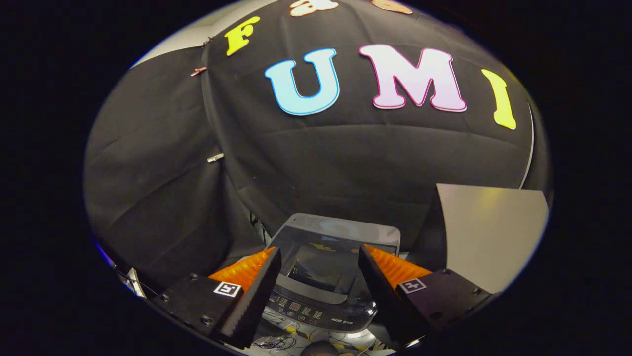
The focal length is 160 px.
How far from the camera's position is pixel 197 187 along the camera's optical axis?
766 millimetres

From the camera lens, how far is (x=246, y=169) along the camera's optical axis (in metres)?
0.929

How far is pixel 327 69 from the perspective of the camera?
448 millimetres

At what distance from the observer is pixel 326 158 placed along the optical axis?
2.291ft

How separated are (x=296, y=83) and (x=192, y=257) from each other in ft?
4.326

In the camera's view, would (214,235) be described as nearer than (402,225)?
No

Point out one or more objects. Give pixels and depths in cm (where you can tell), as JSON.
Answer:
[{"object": "washing machine", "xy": [326, 277]}, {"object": "pale board", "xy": [489, 232]}, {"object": "black cloth wall", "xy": [345, 163], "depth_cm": 67.5}]

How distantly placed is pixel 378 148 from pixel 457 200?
43.8 centimetres

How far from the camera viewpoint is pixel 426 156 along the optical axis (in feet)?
1.686

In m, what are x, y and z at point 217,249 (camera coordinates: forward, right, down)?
(0.958, -0.787, 0.566)

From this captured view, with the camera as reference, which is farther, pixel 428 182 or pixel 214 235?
pixel 214 235

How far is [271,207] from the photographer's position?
42.68 inches

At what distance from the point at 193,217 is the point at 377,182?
3.486 ft

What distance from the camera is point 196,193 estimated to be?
763 mm

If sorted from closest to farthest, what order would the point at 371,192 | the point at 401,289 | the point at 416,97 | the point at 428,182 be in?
the point at 401,289 → the point at 416,97 → the point at 428,182 → the point at 371,192

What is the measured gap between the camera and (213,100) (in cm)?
68.1

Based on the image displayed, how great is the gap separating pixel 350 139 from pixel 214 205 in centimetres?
92.5

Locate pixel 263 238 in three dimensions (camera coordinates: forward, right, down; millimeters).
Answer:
(1378, -532, 578)
